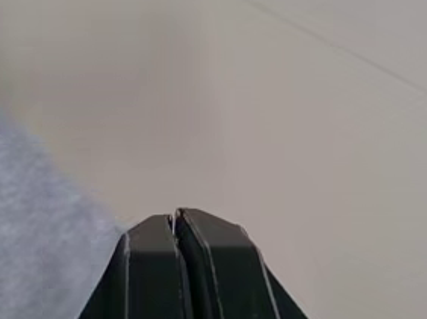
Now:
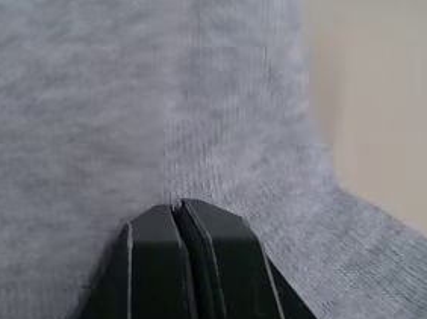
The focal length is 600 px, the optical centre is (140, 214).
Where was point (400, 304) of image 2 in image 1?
hidden
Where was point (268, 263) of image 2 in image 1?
on the gripper
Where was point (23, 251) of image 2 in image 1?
out of view
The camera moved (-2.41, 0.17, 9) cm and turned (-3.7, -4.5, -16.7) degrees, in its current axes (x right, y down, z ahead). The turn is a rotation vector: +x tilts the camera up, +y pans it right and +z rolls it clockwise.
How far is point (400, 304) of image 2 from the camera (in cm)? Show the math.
Same point in image 1: hidden, so can't triangulate
Depth by eye: about 9.6 cm
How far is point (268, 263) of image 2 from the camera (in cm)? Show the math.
Same point in image 1: it moves with the camera, so can't triangulate
Depth by eye: about 7.2 cm
